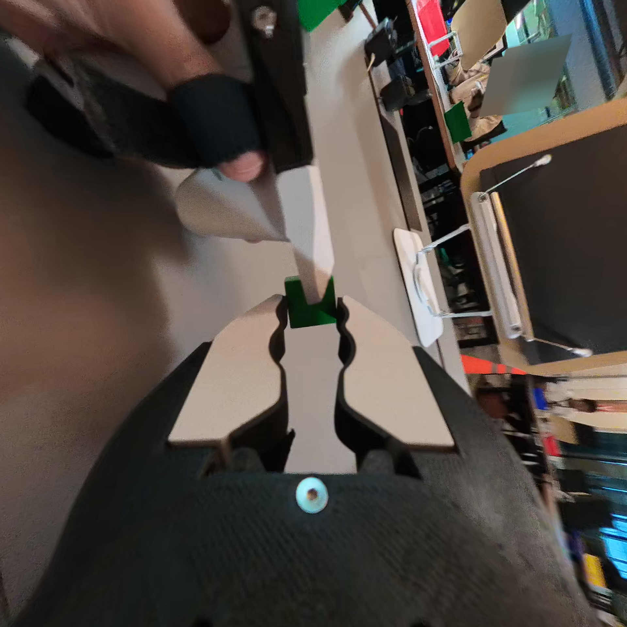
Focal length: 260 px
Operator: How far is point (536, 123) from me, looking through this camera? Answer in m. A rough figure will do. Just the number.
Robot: 3.97
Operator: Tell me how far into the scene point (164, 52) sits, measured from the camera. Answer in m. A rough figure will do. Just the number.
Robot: 0.08
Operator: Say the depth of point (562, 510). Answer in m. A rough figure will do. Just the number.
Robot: 2.34
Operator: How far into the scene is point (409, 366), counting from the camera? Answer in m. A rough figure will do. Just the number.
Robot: 0.09
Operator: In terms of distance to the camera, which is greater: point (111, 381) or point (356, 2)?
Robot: point (356, 2)
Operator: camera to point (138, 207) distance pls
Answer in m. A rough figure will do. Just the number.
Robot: 0.15
